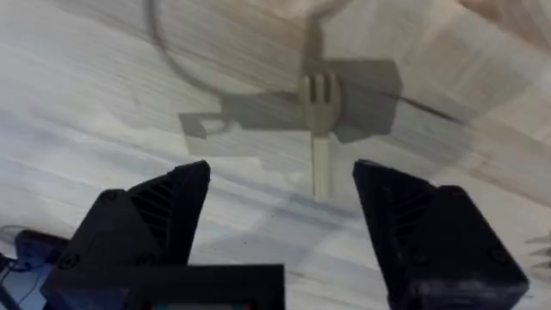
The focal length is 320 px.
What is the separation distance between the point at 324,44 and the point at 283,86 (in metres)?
0.036

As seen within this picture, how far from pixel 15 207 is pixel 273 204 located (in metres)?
0.236

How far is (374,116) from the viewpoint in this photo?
0.696 ft

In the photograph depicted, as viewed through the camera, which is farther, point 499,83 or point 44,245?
point 44,245

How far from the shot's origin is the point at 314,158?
0.234 meters

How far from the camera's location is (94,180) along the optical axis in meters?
0.259

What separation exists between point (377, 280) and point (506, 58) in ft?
0.860

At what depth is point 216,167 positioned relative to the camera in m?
0.246

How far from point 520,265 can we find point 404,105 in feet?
0.832

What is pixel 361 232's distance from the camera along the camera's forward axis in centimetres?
29.6

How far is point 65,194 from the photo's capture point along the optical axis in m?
0.272

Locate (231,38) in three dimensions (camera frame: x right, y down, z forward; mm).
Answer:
(-27, -64, 179)

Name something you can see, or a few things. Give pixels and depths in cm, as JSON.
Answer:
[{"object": "fork", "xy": [318, 129], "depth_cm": 21.6}, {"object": "tabletop", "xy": [104, 103], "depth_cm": 21.0}]

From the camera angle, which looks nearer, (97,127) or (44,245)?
(97,127)

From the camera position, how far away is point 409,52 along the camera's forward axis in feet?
0.600

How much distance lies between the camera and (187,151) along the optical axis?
23.6 centimetres

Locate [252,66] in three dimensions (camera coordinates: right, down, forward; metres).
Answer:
(-0.016, -0.051, 0.190)

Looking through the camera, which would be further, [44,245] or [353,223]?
[44,245]
